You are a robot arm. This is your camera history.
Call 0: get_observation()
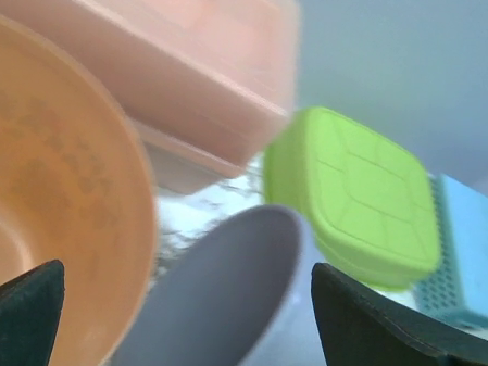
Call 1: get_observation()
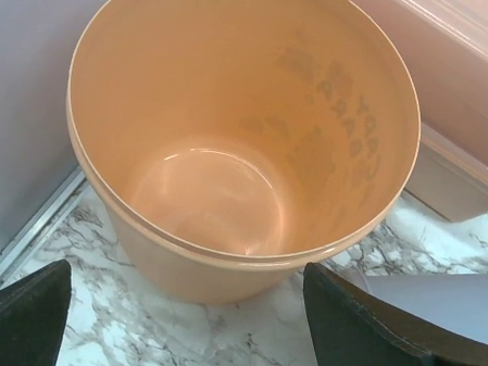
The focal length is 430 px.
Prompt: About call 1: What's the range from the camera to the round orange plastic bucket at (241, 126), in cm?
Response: 49.7 cm

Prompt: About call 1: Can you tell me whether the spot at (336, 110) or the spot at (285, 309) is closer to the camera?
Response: the spot at (336, 110)

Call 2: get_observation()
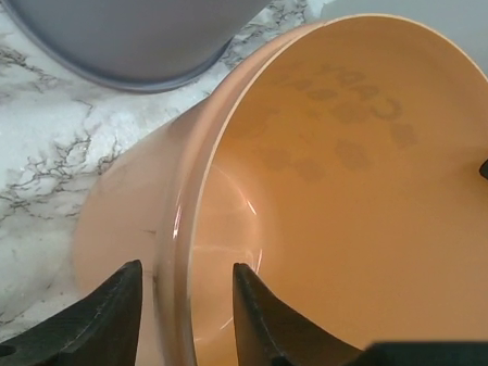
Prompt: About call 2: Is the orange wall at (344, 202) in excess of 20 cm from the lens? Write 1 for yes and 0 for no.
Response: 1

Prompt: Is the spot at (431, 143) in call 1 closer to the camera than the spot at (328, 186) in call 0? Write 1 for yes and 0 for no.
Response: 1

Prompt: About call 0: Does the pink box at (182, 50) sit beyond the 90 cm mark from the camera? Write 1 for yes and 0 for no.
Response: 0

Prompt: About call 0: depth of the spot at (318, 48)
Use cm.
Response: 66.4 cm

